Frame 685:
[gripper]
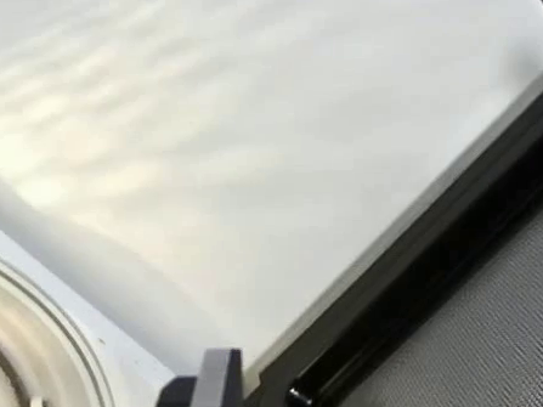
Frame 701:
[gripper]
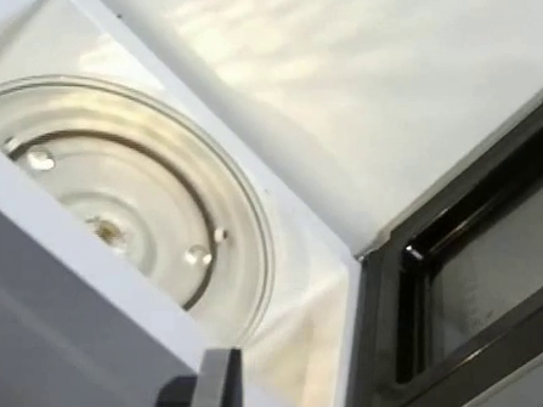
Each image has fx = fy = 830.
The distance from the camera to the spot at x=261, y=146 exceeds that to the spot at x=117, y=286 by 22 centimetres.
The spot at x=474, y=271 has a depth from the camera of 52 centimetres.
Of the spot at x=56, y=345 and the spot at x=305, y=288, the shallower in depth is the spot at x=56, y=345.
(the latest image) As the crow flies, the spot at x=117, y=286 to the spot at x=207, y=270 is 23 centimetres.
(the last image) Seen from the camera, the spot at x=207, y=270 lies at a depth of 63 centimetres.
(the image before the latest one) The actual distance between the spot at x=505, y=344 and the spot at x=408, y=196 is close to 14 centimetres.
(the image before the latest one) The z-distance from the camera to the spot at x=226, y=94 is 46 centimetres.
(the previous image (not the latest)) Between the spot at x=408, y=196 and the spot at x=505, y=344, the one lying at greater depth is the spot at x=408, y=196.
